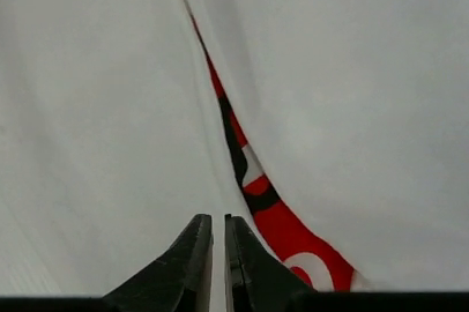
side offset the white t-shirt at pixel (24, 117) - 9.5 centimeters left
depth to the white t-shirt at pixel (24, 117) - 22.3 centimeters
